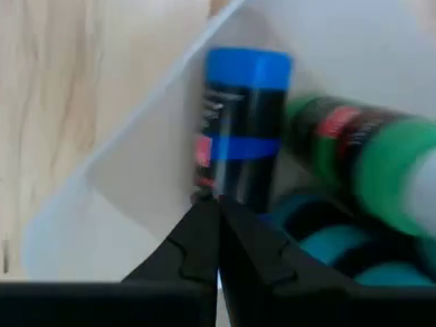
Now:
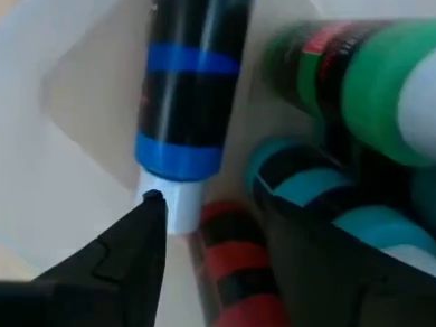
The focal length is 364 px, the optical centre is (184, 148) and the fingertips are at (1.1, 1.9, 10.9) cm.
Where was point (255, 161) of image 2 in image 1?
[275, 216]
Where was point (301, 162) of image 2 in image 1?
[323, 220]
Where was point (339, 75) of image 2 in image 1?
[350, 162]
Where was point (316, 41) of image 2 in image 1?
[330, 126]
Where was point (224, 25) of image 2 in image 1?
[264, 117]
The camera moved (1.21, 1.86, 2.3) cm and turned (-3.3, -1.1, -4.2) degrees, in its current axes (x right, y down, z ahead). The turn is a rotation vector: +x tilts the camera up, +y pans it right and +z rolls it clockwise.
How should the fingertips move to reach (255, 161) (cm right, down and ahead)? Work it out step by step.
Match in image 1: (275, 216)
Lens distortion: small
With the camera's turn undone = (275, 216) rotated by (3.3, 1.1, 4.2) degrees = (277, 201)
Parallax in y = 201 − 161 = 40 px
Pixels from centre = 201 − 148 = 53 px
Depth = (focal length × move down − pixels from centre × move ahead) / parallax = (364 × 1.86 − 53 × 2.3) / 40 = (677.04 − 121.9) / 40 = 555.14 / 40 = 13.9 cm
Right of the camera = (x − centre x) × depth / focal length = (255 − 184) × 13.9 / 364 = 2.7 cm
Down from the camera = (y − centre y) × depth / focal length = (161 − 148) × 13.9 / 364 = 0.5 cm
Offset = (right, down, depth) − fingertips = (2.7, 0.5, 13.9) − (1.1, 1.9, 10.9) = (1.6, -1.4, 3.0) cm
Would closing now pinch that exact spot? no
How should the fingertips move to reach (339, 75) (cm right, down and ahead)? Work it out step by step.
Match in image 1: (350, 162)
Lens distortion: small
With the camera's turn undone = (350, 162) rotated by (3.3, 1.1, 4.2) degrees = (358, 154)
Parallax in y = 154 − 75 = 79 px
Pixels from centre = 154 − 148 = 6 px
Depth = (focal length × move down − pixels from centre × move ahead) / parallax = (364 × 1.86 − 6 × 2.3) / 79 = (677.04 − 13.8) / 79 = 663.24 / 79 = 8.4 cm
Right of the camera = (x − centre x) × depth / focal length = (339 − 184) × 8.4 / 364 = 3.6 cm
Down from the camera = (y − centre y) × depth / focal length = (75 − 148) × 8.4 / 364 = -1.7 cm
Offset = (right, down, depth) − fingertips = (3.6, -1.7, 8.4) − (1.1, 1.9, 10.9) = (2.5, -3.6, -2.5) cm
Would closing now pinch that exact spot? no
